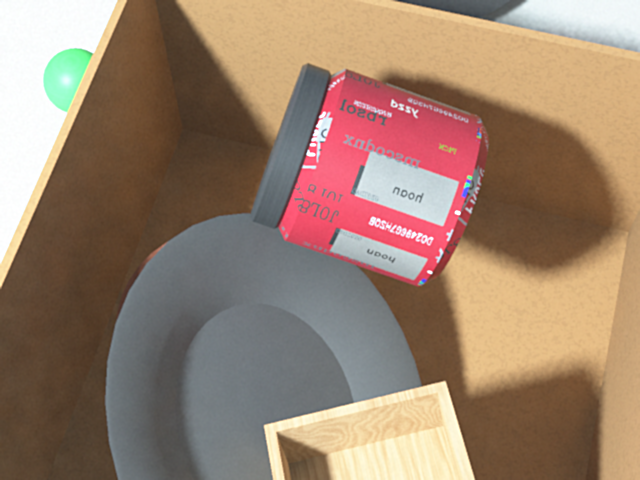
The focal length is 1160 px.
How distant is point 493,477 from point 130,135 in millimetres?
279

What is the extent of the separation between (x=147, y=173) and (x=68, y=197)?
0.126 metres

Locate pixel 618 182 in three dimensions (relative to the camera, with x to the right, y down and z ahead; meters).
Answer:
(0.173, -0.033, 0.674)

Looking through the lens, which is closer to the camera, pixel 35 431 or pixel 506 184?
pixel 35 431

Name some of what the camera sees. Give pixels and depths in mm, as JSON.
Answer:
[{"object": "jar", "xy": [372, 174], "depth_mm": 526}]

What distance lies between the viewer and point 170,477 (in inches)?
19.98

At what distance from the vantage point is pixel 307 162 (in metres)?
0.528

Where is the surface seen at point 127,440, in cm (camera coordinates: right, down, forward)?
(-8.2, 8.5, 49.4)

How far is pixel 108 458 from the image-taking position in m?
0.656

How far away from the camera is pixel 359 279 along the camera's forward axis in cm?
61.9

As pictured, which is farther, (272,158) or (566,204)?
(566,204)

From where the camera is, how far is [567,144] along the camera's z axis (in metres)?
0.654

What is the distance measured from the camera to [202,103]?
722 mm

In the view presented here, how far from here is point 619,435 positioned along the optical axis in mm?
568

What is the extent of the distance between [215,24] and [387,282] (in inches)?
7.31

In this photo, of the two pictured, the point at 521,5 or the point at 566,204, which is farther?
the point at 521,5

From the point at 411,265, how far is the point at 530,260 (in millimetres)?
185

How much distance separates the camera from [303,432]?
0.535 meters
